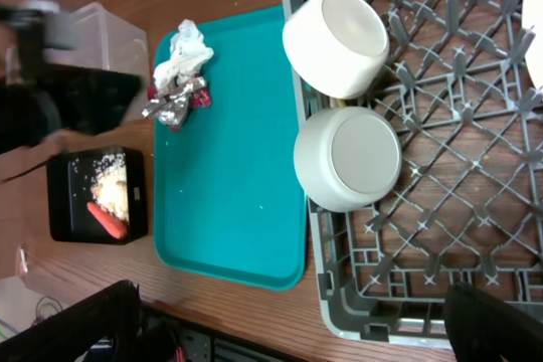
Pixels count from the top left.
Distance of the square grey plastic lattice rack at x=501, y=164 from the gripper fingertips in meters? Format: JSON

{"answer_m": 0.348}

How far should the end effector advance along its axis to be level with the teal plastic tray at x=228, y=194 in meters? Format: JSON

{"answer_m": 0.398}

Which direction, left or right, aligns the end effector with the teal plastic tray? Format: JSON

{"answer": "left"}

